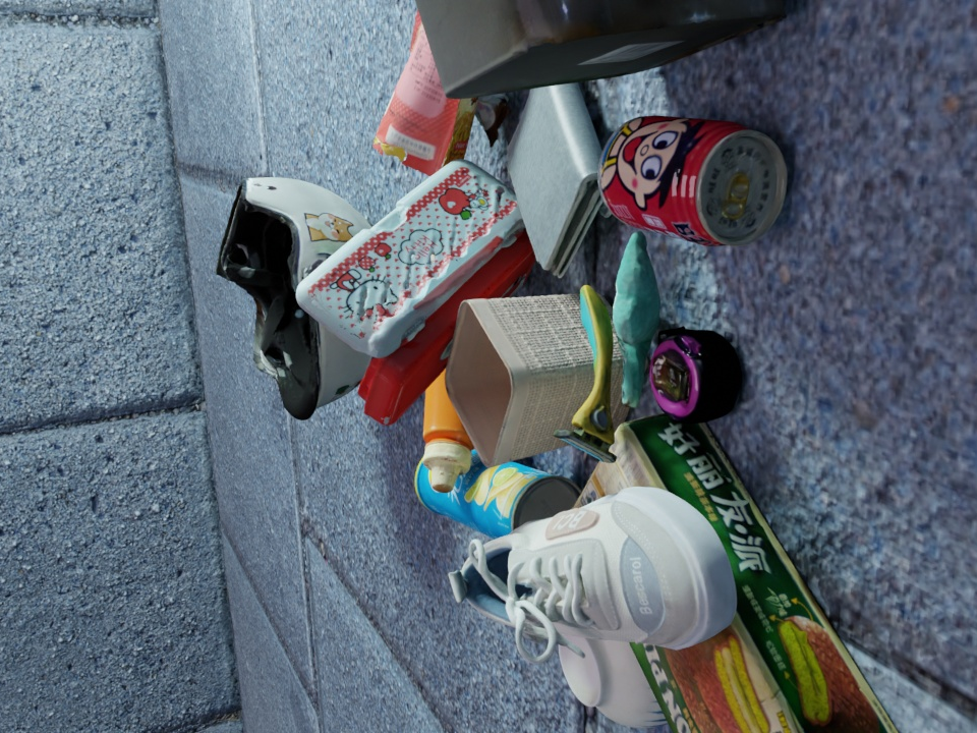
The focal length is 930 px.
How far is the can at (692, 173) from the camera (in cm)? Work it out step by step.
Edge pixels: (598, 180), (787, 180)
Real span across the line of sight: about 10.5 cm
Span in pixels = 787 - 598 = 189 px
Depth = focal length * real span / span in pixels = 930 * 10.5 / 189 = 51.7 cm
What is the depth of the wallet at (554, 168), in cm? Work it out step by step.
Edge pixels: (530, 89), (580, 244)
Real span across the line of sight: about 11.7 cm
Span in pixels = sqrt((580 - 530)^2 + (244 - 89)^2) = 163 px
Depth = focal length * real span / span in pixels = 930 * 11.7 / 163 = 66.8 cm
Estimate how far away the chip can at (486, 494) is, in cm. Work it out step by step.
Edge pixels: (421, 459), (570, 508)
Real span across the line of sight: about 13.8 cm
Span in pixels = sqrt((570 - 421)^2 + (508 - 459)^2) = 157 px
Depth = focal length * real span / span in pixels = 930 * 13.8 / 157 = 81.7 cm
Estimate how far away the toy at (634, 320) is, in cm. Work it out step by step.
Edge pixels: (636, 232), (635, 408)
Real span across the line of sight: about 11.1 cm
Span in pixels = sqrt((636 - 635)^2 + (408 - 232)^2) = 176 px
Depth = focal length * real span / span in pixels = 930 * 11.1 / 176 = 58.7 cm
